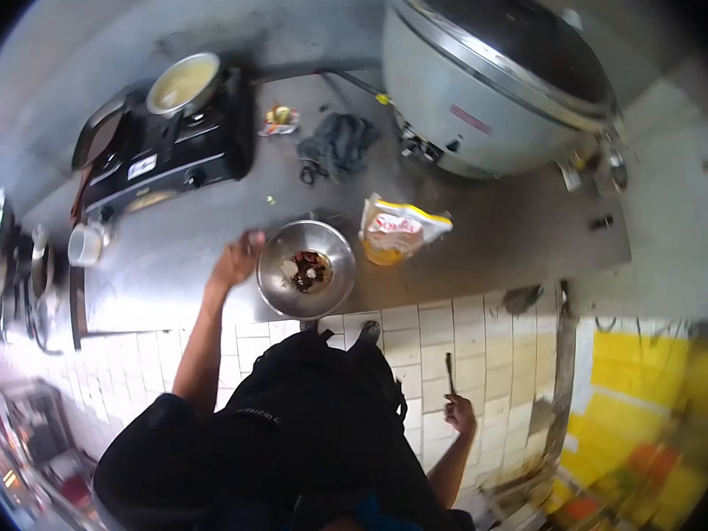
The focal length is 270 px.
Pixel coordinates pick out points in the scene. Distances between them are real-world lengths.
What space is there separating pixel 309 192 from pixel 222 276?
30.3 cm

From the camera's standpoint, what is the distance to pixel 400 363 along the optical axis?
134.7 cm

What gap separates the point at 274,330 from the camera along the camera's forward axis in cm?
135.3

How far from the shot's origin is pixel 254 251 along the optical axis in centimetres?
47.8

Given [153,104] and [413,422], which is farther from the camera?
[413,422]

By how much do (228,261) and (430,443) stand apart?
4.763ft

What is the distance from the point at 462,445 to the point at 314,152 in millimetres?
754

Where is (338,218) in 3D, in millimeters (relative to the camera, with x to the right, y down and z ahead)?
(-35, -106, 604)

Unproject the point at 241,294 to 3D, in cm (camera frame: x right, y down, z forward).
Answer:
(-58.7, 14.8, 133.7)

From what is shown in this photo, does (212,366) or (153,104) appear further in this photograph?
(153,104)

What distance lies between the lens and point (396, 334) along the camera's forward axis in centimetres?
135.2

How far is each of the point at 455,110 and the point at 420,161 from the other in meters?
0.295

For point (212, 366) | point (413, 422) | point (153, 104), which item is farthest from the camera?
point (413, 422)

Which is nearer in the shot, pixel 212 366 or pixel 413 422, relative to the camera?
pixel 212 366

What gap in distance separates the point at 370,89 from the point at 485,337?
1.327 m

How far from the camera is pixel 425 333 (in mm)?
1362

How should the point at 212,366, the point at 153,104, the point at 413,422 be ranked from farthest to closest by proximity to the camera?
the point at 413,422 > the point at 153,104 > the point at 212,366

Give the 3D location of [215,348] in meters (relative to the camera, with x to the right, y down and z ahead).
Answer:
(-0.227, 0.134, 0.390)

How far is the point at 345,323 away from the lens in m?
1.356

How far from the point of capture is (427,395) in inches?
50.86

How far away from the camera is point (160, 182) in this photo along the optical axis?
0.537 m

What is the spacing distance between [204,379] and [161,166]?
0.517 m

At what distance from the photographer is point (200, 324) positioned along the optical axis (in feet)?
1.228
